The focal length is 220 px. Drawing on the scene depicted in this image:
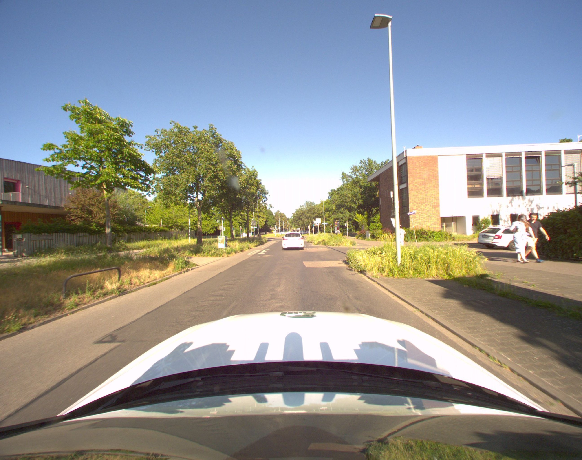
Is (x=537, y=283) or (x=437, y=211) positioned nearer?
(x=537, y=283)

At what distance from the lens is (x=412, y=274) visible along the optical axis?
21.0 ft

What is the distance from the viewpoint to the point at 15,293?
186 inches

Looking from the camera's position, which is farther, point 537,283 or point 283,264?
point 283,264

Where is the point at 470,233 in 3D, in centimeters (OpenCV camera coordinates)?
(2003, 56, 2485)

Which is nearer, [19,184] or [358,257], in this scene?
[358,257]

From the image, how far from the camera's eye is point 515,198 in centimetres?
2494

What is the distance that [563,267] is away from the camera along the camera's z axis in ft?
20.1

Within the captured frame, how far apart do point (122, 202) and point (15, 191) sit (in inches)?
284

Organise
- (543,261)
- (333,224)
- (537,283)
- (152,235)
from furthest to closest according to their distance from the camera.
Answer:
(333,224) > (152,235) > (543,261) > (537,283)

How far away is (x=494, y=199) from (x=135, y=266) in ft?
111

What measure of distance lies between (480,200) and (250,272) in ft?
94.7

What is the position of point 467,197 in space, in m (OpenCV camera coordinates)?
(19.68, -3.49, 24.87)

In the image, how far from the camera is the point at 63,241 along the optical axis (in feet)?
51.6

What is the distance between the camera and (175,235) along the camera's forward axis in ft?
100

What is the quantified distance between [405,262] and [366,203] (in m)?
38.2

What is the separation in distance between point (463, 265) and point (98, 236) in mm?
24757

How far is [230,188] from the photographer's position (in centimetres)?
1779

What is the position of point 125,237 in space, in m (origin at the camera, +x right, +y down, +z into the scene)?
(-16.72, 0.87, 21.51)

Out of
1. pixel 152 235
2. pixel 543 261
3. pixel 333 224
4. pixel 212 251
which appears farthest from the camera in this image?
pixel 333 224

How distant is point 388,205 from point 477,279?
27105 millimetres

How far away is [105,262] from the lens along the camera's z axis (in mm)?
8446

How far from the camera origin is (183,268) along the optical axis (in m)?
9.32
